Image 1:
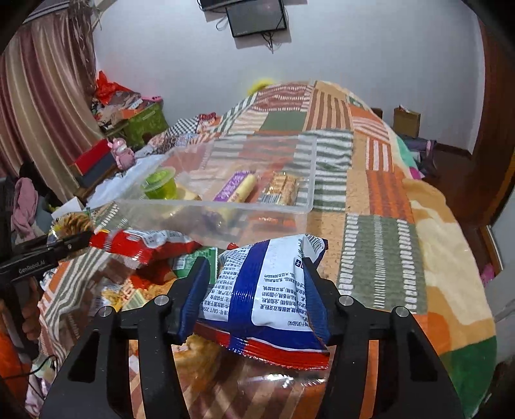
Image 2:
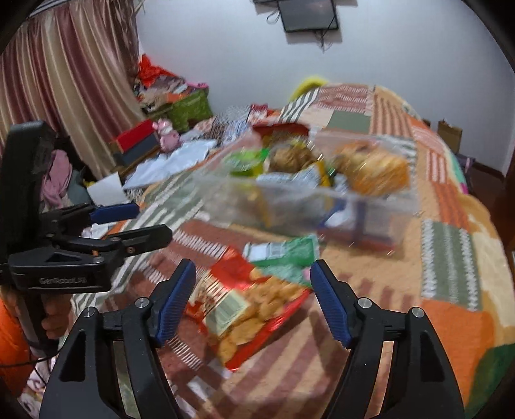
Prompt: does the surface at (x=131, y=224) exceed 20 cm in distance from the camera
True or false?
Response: true

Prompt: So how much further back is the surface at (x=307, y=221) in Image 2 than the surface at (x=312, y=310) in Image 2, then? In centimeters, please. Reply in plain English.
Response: About 5.4 cm.

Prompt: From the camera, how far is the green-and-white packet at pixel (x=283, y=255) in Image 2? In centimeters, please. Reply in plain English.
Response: Its depth is about 18.1 cm.

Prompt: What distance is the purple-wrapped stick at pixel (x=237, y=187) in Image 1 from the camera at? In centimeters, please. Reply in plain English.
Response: Approximately 27.5 cm.

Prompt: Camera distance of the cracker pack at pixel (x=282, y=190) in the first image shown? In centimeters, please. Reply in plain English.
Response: That's 25.1 cm.

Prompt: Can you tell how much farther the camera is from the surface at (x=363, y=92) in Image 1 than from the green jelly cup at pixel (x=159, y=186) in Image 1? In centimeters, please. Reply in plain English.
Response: Something like 90.4 cm.

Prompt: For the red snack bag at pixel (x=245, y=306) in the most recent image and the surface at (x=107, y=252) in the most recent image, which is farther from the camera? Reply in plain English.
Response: The red snack bag at pixel (x=245, y=306) in the most recent image lies farther out.

